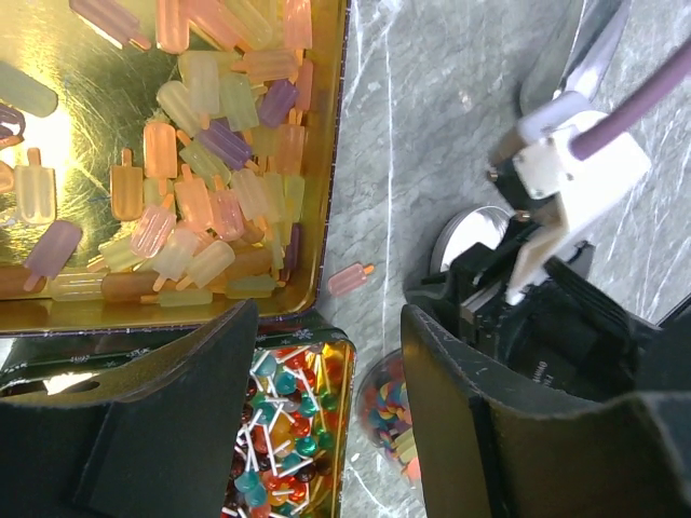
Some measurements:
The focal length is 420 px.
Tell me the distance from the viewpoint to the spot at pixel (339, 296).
About 0.29 m
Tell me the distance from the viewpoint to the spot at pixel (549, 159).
About 0.15 m
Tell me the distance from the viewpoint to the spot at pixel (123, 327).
About 0.19 m
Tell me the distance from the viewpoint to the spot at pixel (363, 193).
About 0.28 m
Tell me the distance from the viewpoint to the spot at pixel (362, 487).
About 0.35 m
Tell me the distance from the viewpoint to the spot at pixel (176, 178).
About 0.22 m
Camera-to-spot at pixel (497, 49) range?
About 0.30 m
